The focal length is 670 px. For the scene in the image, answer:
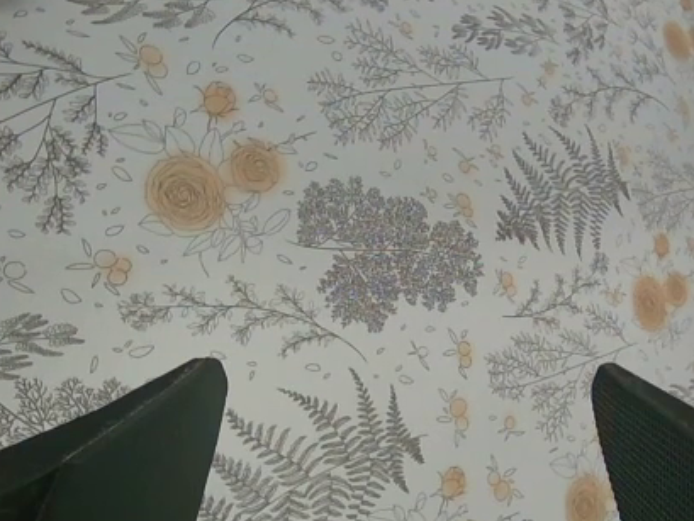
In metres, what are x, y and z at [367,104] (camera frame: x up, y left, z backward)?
(0.094, -0.013, -0.407)

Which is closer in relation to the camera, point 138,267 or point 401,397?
point 138,267

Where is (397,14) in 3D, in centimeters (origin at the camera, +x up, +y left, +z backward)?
(15.8, -3.3, -43.3)

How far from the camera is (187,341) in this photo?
1.065 ft

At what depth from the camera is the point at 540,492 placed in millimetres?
413

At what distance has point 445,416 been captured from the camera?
389 millimetres

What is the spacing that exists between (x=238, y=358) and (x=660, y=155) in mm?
413

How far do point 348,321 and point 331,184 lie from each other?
0.078 meters

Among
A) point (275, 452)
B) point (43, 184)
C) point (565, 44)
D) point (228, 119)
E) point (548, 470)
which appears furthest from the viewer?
point (565, 44)

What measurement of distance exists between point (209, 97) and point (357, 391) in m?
0.174

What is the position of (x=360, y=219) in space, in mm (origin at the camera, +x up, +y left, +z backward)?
(23, -8, -387)

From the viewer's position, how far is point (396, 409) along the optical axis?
0.373 meters

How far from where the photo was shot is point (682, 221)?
55.1 cm

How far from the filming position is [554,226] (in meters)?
0.468

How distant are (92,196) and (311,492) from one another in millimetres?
179

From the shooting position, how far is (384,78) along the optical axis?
1.368ft

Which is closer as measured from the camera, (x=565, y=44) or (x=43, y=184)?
(x=43, y=184)

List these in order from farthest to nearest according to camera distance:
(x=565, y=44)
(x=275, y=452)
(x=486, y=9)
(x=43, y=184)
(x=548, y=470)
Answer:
(x=565, y=44), (x=486, y=9), (x=548, y=470), (x=275, y=452), (x=43, y=184)

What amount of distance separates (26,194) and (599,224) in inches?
15.03

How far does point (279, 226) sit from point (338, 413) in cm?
10.5

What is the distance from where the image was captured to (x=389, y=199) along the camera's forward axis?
40.1 cm

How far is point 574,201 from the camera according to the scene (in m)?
0.485

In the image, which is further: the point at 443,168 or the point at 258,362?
the point at 443,168
